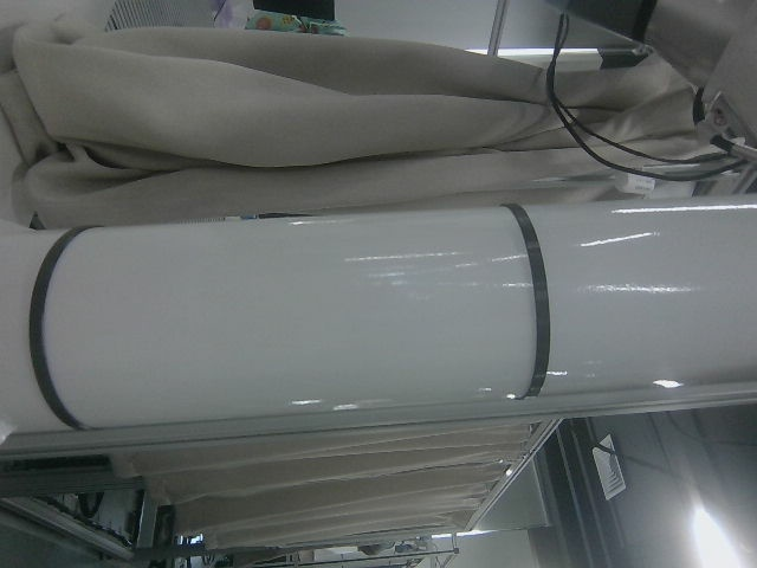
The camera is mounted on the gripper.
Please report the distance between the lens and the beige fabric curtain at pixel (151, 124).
22.8 inches.
